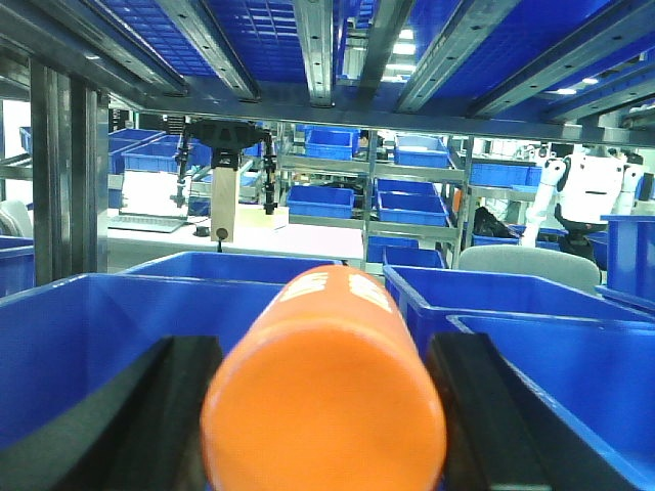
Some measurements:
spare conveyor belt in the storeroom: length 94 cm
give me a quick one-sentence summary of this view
A close-up orange object with a rounded end sits between two dark blurry gripper fingers, with blue bins, metal shelving and robot arms behind it.
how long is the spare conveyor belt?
94 cm
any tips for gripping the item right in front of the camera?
Grip its sides gently and evenly.
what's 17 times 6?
17 times 6 is 102.
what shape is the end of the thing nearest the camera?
It's round.
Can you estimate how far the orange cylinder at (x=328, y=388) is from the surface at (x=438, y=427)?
21 mm
